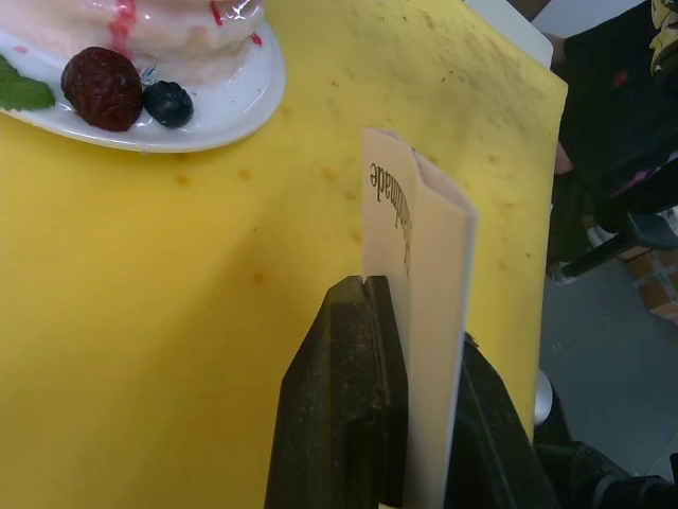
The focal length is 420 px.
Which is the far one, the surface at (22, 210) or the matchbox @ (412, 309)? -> surface at (22, 210)
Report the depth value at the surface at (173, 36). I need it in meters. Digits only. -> 0.115
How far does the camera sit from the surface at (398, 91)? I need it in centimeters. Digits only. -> 23.7
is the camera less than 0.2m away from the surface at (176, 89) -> yes
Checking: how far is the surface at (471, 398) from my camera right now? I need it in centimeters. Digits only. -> 6.2
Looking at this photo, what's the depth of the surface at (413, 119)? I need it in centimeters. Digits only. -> 23.0
